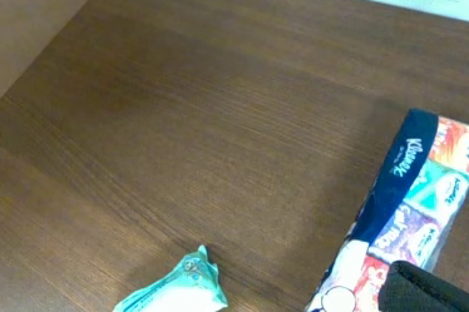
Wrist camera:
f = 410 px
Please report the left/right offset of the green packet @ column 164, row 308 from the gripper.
Left 1.7 centimetres.

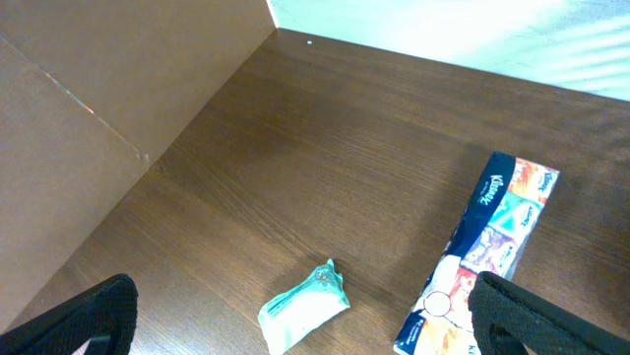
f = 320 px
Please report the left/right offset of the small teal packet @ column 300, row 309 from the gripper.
Left 1.7 centimetres.

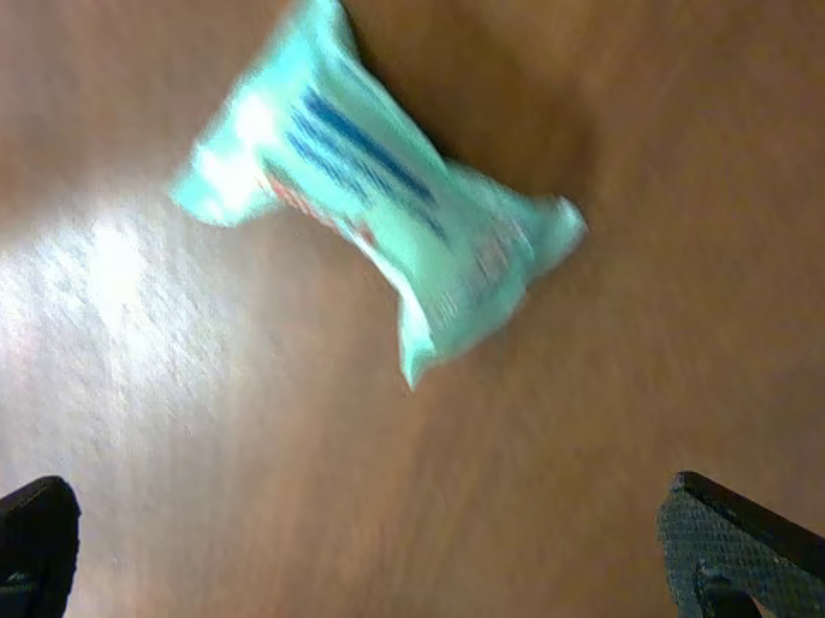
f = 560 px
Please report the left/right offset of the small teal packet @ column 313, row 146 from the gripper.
Left 2.1 centimetres.

